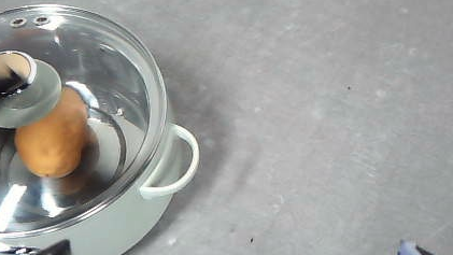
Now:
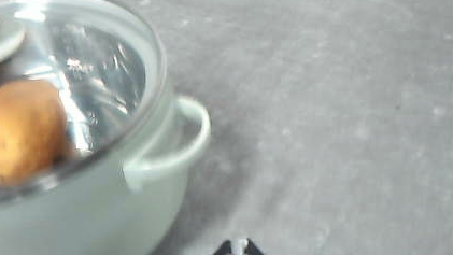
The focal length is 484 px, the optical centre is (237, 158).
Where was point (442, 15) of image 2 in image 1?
out of view
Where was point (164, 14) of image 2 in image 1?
out of view
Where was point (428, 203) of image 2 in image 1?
[358, 179]
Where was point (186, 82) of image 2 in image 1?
[176, 53]
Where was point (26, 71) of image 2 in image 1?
hidden
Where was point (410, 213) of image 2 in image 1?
[343, 187]
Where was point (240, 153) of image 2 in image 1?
[220, 129]
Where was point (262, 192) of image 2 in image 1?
[236, 165]
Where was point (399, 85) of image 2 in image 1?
[354, 64]
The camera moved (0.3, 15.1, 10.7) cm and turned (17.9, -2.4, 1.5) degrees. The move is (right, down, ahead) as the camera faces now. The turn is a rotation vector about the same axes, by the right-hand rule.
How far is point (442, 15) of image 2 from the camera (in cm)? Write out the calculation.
Match in image 1: out of view, so can't triangulate
Depth by eye ≈ 62.1 cm
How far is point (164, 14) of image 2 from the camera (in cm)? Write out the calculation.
Match in image 1: out of view, so can't triangulate
Depth by eye ≈ 64.2 cm
